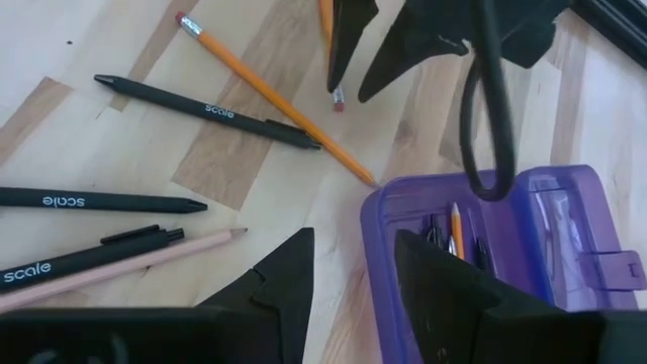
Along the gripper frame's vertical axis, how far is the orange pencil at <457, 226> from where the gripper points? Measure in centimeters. Down by 6.9 centimeters.
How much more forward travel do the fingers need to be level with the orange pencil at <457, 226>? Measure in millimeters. ~140 millimeters.
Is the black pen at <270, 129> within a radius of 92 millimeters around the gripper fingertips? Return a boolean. False
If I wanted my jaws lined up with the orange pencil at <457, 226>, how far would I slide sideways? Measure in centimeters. Right by 9.7 centimeters.
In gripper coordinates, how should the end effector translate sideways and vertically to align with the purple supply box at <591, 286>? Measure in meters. Right by 0.259 meters / down by 0.156 meters.
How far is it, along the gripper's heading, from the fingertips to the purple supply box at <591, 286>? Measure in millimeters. ~175 millimeters.
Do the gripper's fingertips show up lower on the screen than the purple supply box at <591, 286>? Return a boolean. False.
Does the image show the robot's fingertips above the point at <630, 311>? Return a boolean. True.
